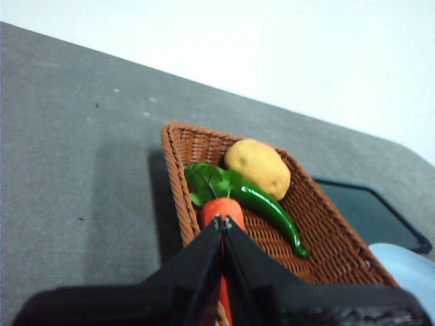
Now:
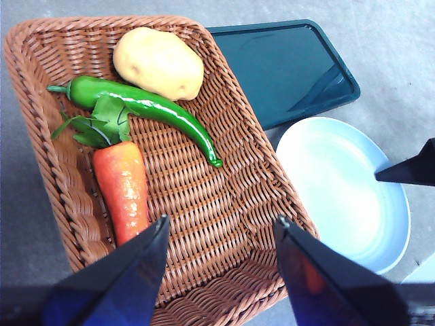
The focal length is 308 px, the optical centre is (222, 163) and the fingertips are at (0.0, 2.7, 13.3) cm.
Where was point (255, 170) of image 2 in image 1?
[345, 257]
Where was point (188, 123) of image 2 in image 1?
[277, 210]
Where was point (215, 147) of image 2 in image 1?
[300, 238]
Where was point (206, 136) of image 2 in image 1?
[292, 226]
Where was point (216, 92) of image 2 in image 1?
[301, 196]
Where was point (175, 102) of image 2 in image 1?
[267, 194]
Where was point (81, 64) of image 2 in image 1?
[198, 159]
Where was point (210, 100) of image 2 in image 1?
[294, 203]
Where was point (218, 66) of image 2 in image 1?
[302, 177]
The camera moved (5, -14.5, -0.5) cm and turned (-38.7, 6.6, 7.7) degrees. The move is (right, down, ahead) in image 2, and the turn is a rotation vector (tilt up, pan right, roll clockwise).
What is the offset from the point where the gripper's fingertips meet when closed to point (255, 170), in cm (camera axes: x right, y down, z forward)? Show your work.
In image 1: (345, 257)
Lens distortion: small
Corrected for the turn = (345, 257) rotated by (38.7, -6.6, -7.7) degrees = (306, 25)
Shift in y = 25 - 170 = -145 px
Pixels from centre = 25 - 163 = -138 px
Depth = (focal length × move down - pixels from centre × move ahead) / shift = (308 × (-14.5) - (-138) × (-0.5)) / (-145) = (-4466 - 69) / (-145) = -4535 / (-145) = 31.3 cm
Right of the camera = (x - centre x) × depth / focal length = (255 - 222) × 31.3 / 308 = 3.4 cm
Down from the camera = (y - centre y) × depth / focal length = (170 - 163) × 31.3 / 308 = 0.7 cm
From the fingertips = (right, down, depth) - fingertips = (3.4, 0.7, 31.3) - (0.0, 2.7, 13.3) = (3.4, -2.0, 18.0) cm
Between the fingers? no
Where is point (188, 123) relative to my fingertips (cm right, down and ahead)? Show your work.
In image 1: (277, 210)
Lens distortion: small
Corrected for the turn = (277, 210) rotated by (38.7, -6.6, -7.7) degrees = (236, -20)
Shift in y = -20 - 123 = -143 px
Pixels from centre = -20 - 163 = -183 px
Depth = (focal length × move down - pixels from centre × move ahead) / shift = (308 × (-14.5) - (-183) × (-0.5)) / (-143) = (-4466 - 91.5) / (-143) = -4557.5 / (-143) = 31.9 cm
Right of the camera = (x - centre x) × depth / focal length = (188 - 222) × 31.9 / 308 = -3.5 cm
Down from the camera = (y - centre y) × depth / focal length = (123 - 163) × 31.9 / 308 = -4.1 cm
From the fingertips = (right, down, depth) - fingertips = (-3.5, -4.1, 31.9) - (0.0, 2.7, 13.3) = (-3.5, -6.8, 18.6) cm
Between the fingers? no
